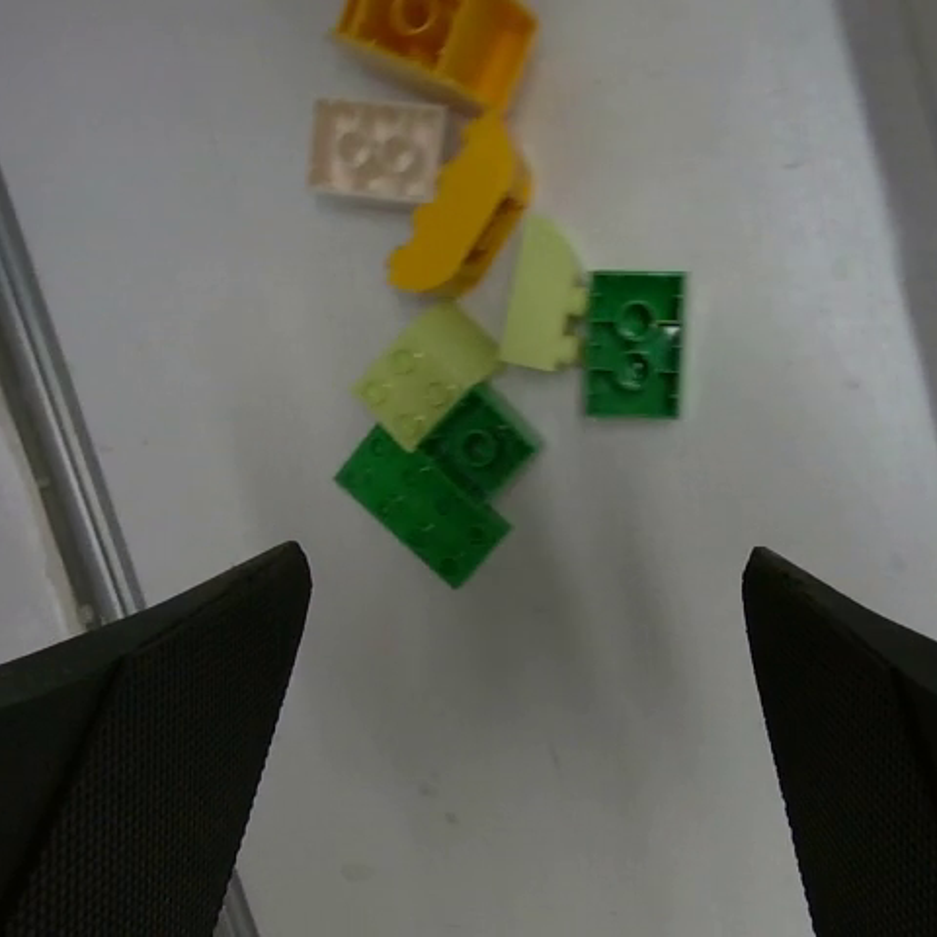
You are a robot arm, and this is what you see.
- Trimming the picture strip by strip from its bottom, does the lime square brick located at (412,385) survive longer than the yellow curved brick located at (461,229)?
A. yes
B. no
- B. no
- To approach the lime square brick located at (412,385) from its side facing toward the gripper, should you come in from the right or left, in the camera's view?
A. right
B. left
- A. right
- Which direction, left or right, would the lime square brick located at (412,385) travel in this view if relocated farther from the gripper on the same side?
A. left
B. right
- A. left
